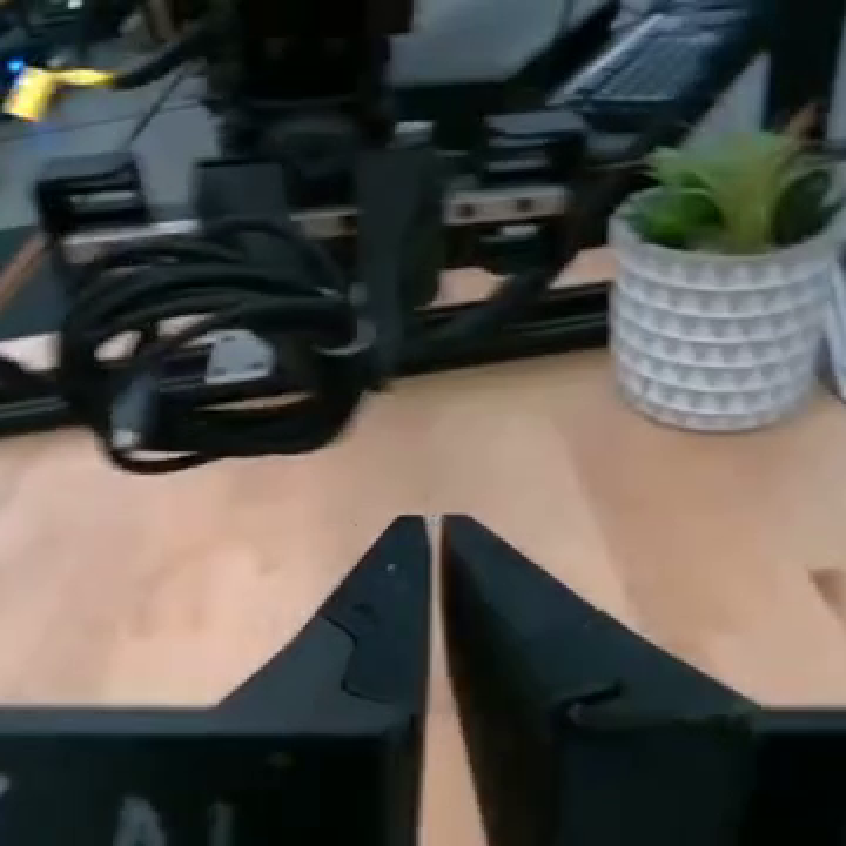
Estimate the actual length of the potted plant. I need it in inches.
7.1 inches

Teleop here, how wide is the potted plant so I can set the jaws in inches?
4.9 inches

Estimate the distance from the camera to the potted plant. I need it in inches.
17.9 inches

